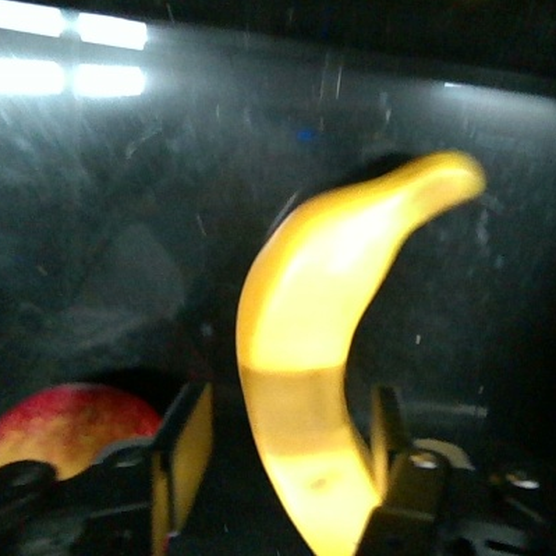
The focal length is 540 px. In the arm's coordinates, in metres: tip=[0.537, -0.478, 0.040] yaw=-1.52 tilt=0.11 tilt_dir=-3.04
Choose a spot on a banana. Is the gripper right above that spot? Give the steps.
Banana: pixel (318, 360)
Where the gripper would land: (290, 419)
Offset right in the image ≈ 0.009 m
Offset up in the image ≈ 0.018 m
Image right, in the arm's axes = (cos(yaw), sin(yaw)) = (cos(-1.52), sin(-1.52)) = (0.051, -0.999)
Image up, in the arm's axes = (-sin(yaw), cos(yaw)) = (0.999, 0.051)
Move = offset right * image right + offset up * image up = 0.009 * (0.051, -0.999) + 0.018 * (0.999, 0.051) = (0.018, -0.008) m
Goal = tip + move = (0.537, -0.478) + (0.018, -0.008) = (0.555, -0.486) m
Distance to move = sqrt(0.018^2 + (-0.008)^2) = 0.01970 m
Lined up (within 0.02 m)? 0.01970 < 0.02, so yes
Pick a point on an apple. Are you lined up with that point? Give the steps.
Apple: pixel (46, 438)
Where the gripper would land: (290, 419)
Offset right in the image ≈ -0.075 m
Offset up in the image ≈ -0.001 m
Image right, in the arm's axes = (cos(yaw), sin(yaw)) = (cos(-1.52), sin(-1.52)) = (0.051, -0.999)
Image up, in the arm's axes = (-sin(yaw), cos(yaw)) = (0.999, 0.051)
Move = offset right * image right + offset up * image up = -0.075 * (0.051, -0.999) + (-0.001) * (0.999, 0.051) = (-0.005, 0.075) m
Goal = tip + move = (0.537, -0.478) + (-0.005, 0.075) = (0.532, -0.403) m
Distance to move = sqrt((-0.005)^2 + 0.075^2) = 0.075 m
Lined up (within 0.02 m)? 0.075 >= 0.02, so no
